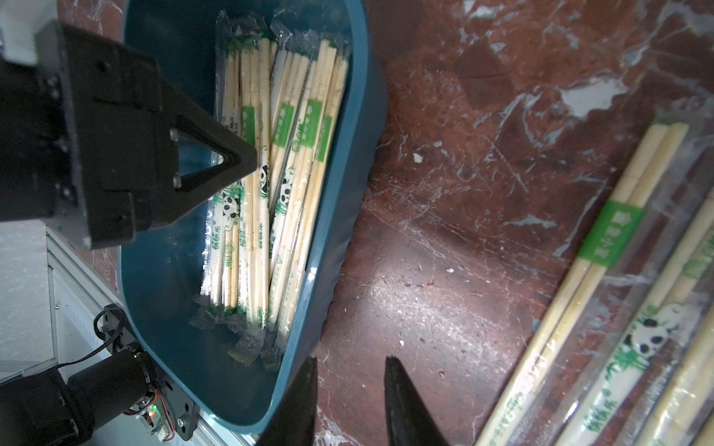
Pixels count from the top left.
Right now, the green label at (613, 229) is five inches from the gripper tips.
